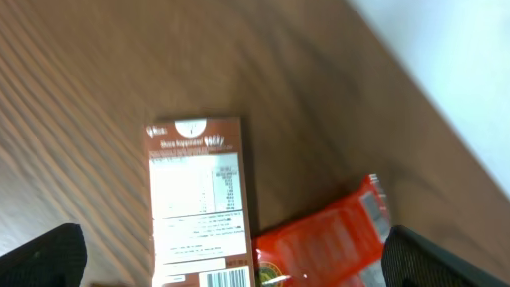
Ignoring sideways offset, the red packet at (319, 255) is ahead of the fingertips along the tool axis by 12.5 cm.
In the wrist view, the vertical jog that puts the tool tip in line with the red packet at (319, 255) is 14.3 cm down.
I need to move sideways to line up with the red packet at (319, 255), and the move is 7.4 cm to the right.
